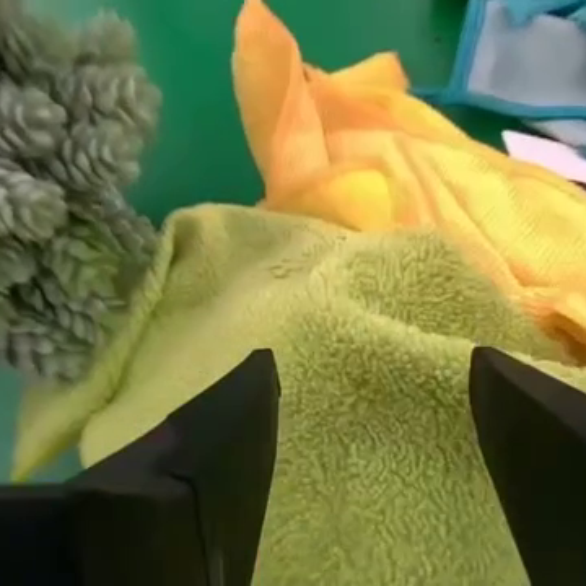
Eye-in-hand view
> Find: distance between gripper tips and the yellow cloth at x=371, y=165. I need it in mm. A rough figure will do. Spell it out.
ninety-five millimetres
> Along the approach vector, what's the offset from the TCP to the towel at x=371, y=308? I need it in mm. A rough figure will do. Spell it out.
twenty-three millimetres
> Compute the up-down displacement of the towel at x=371, y=308 from the gripper's pointing axis in the gripper frame. I need it in mm. A rough figure will do. Spell it out.
seven millimetres up
